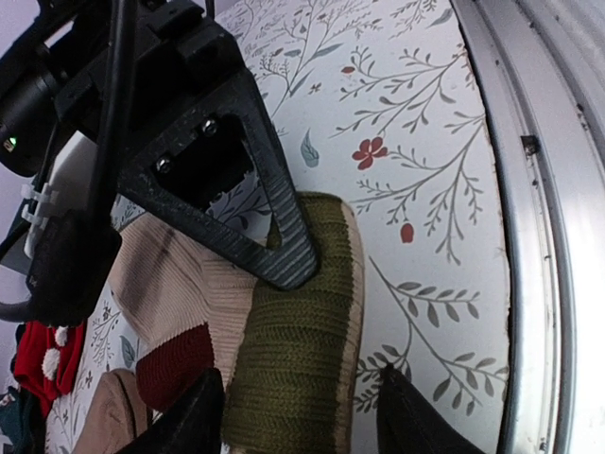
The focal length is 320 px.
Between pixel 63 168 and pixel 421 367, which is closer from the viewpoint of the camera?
pixel 421 367

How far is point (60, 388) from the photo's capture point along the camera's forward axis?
19.3 centimetres

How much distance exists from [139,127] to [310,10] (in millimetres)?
266

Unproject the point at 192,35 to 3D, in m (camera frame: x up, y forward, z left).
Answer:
(0.062, 0.091, 0.036)

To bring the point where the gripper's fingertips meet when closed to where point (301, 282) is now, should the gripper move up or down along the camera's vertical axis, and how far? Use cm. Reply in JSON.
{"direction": "up", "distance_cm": 3.2}

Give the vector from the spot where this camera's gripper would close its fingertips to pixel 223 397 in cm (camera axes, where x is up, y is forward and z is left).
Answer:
(-0.7, 0.2, 2.6)

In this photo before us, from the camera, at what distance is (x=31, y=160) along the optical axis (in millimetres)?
141

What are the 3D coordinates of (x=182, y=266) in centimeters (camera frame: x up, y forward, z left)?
(-2.4, 16.8, 6.4)

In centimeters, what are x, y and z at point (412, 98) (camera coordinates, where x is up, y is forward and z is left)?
(6.3, 15.1, -5.8)

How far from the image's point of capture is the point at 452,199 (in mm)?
115

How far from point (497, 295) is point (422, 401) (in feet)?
0.146

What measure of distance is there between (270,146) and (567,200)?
109 millimetres

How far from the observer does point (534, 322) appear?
79mm

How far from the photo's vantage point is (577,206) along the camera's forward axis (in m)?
0.084

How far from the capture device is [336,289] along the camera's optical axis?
0.337 ft

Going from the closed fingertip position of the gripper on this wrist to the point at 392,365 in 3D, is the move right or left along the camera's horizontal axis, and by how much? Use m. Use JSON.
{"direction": "right", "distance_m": 0.030}

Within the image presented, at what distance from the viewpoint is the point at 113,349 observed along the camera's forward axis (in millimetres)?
194

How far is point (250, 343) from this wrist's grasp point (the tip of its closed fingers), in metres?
0.021

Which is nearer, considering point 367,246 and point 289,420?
point 289,420

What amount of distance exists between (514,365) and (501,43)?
15.8cm

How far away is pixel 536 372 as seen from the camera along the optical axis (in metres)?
0.071

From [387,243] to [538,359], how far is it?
71mm

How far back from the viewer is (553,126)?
0.100 m

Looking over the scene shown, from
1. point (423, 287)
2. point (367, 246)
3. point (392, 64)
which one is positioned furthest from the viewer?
point (392, 64)

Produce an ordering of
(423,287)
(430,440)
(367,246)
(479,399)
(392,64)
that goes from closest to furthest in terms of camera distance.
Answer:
1. (430,440)
2. (479,399)
3. (423,287)
4. (367,246)
5. (392,64)

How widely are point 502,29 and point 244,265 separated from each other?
0.186 meters

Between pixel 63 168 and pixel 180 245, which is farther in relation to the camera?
pixel 180 245
